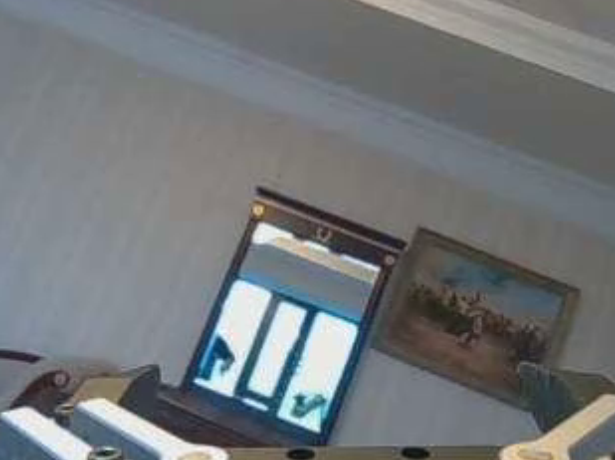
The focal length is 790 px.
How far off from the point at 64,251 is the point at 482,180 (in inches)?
79.96

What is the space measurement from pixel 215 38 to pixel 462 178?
1384 millimetres

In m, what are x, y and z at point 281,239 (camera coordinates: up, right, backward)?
(-0.046, -0.125, -3.764)

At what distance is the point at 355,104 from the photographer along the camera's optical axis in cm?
385.8

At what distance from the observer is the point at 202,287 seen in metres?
3.692

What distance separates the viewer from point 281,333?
145.48 inches

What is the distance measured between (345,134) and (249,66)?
585 millimetres

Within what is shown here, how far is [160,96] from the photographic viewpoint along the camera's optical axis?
3.841m

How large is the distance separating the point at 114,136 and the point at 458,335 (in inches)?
75.33

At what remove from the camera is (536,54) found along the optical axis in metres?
2.906

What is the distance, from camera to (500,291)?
3.776 meters

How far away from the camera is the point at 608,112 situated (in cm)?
309.8

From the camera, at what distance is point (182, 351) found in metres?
3.632

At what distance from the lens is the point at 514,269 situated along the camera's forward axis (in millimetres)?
3788

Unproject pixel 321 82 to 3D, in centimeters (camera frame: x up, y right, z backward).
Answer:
(72.7, 6.7, -385.3)

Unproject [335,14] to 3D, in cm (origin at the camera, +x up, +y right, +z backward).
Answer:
(87.4, 11.2, -315.9)

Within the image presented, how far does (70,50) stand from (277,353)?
71.28 inches

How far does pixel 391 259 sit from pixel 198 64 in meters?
1.351
